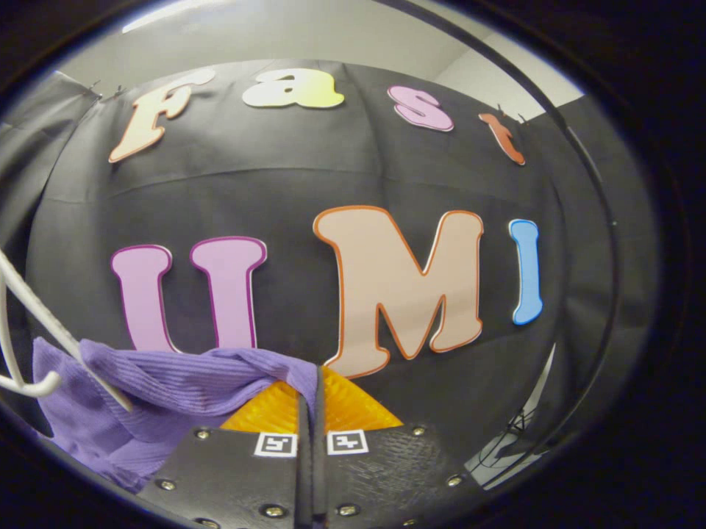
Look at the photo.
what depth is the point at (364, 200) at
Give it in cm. It's 34.9 cm away.
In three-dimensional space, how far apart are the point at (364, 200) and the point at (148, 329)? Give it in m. It comes to 0.407 m.
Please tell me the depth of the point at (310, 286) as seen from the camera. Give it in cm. It's roughly 30.8 cm from the lens.
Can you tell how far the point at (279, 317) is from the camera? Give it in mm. Roughly 294 mm from the viewpoint.
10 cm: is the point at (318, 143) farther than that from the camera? Yes.
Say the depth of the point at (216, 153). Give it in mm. Somewhere near 304 mm.
